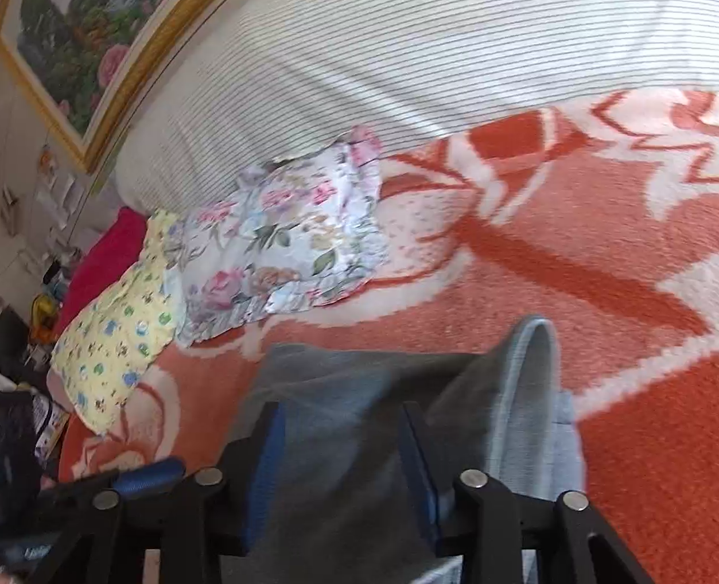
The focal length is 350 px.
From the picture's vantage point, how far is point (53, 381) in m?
0.658

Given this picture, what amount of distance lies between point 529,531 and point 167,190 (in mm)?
856

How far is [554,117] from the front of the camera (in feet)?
1.321

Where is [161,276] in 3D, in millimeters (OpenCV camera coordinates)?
(-407, -39, 649)

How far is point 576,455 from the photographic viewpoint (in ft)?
0.505

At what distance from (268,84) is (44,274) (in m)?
2.510

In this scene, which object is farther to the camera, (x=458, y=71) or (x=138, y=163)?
(x=138, y=163)

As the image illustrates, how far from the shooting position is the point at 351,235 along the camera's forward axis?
1.652ft

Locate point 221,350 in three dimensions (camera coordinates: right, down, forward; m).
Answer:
(-0.221, 0.093, 0.534)

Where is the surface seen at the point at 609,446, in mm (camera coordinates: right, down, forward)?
(161, 93, 167)

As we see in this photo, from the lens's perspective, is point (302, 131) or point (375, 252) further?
point (302, 131)

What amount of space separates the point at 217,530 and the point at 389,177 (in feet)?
1.761

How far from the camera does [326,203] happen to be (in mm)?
504

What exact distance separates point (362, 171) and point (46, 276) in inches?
97.62

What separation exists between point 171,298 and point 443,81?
61.7cm

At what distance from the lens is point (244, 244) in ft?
1.804

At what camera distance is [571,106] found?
1.252ft

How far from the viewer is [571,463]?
0.151 metres

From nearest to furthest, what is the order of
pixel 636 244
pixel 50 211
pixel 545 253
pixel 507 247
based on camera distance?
1. pixel 636 244
2. pixel 545 253
3. pixel 507 247
4. pixel 50 211

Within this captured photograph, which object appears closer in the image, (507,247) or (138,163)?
(507,247)

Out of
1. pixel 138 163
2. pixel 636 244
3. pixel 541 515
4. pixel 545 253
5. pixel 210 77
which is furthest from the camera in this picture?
pixel 138 163

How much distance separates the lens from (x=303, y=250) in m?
0.490

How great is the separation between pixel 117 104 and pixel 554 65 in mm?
1190
